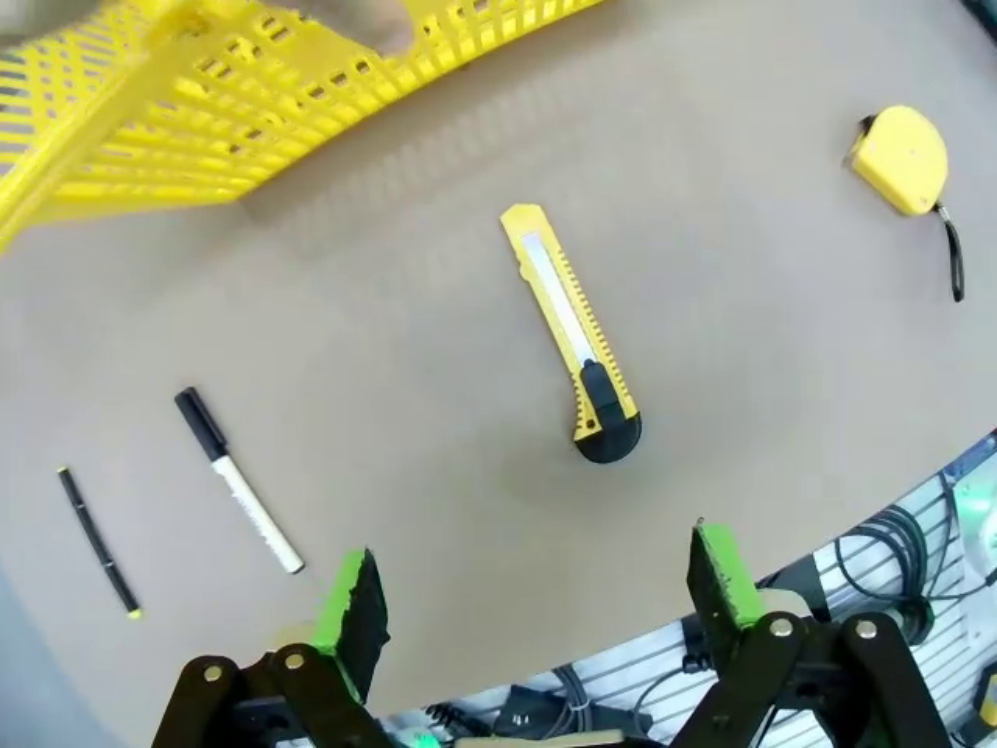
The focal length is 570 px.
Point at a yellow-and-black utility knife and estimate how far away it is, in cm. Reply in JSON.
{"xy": [572, 334], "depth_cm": 29.7}
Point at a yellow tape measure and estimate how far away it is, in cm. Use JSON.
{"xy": [901, 158], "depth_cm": 24.4}
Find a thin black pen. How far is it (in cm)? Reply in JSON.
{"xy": [98, 541], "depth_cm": 36.1}
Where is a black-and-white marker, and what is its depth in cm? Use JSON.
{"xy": [236, 479], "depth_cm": 33.1}
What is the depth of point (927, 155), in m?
0.240
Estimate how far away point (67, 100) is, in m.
0.200
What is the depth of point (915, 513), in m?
0.431
